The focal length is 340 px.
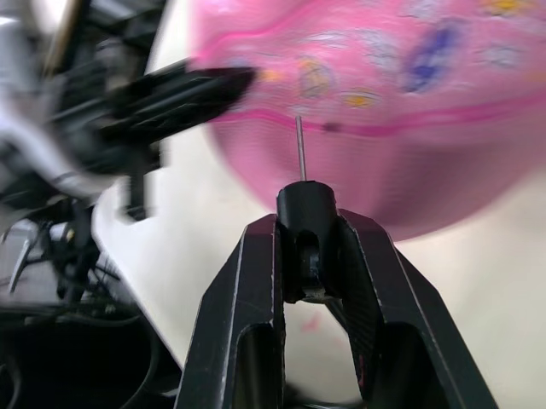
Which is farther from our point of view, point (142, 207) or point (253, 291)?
point (142, 207)

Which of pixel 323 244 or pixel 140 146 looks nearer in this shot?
pixel 323 244

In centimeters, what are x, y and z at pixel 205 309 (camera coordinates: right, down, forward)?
(-1.3, 2.0, 6.3)

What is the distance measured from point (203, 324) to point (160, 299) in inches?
14.71

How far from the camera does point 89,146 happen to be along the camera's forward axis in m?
0.164

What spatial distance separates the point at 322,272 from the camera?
80 millimetres

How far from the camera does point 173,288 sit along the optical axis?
0.385m

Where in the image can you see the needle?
[299,147]

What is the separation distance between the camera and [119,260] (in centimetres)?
49.9

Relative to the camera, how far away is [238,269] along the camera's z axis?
0.225 feet

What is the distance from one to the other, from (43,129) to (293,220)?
0.139 metres

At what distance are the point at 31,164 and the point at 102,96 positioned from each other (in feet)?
0.158

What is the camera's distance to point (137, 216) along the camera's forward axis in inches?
6.97

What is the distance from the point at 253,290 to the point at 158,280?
0.385 m

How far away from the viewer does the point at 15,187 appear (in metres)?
0.170

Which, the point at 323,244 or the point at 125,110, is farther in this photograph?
the point at 125,110

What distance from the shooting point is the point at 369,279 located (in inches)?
2.53

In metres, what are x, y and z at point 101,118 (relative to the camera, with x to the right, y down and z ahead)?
(-0.083, -0.041, 0.161)
